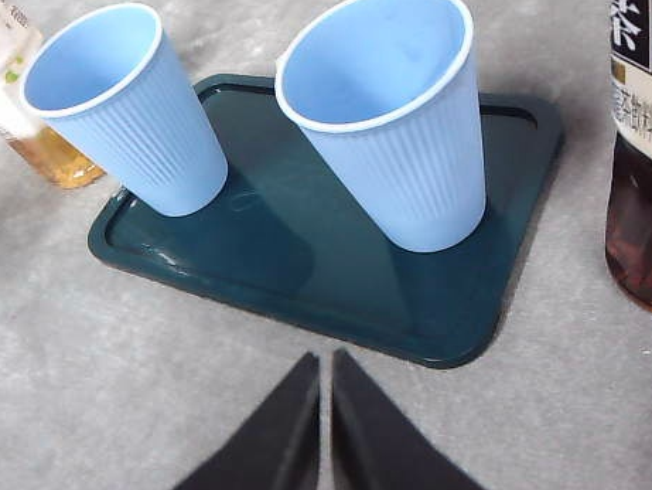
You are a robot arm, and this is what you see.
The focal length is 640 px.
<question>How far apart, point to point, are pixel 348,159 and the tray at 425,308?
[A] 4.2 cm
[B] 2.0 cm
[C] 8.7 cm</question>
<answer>[C]</answer>
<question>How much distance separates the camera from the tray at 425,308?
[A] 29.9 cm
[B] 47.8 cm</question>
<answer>[A]</answer>
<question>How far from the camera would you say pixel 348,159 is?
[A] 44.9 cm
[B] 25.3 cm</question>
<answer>[B]</answer>
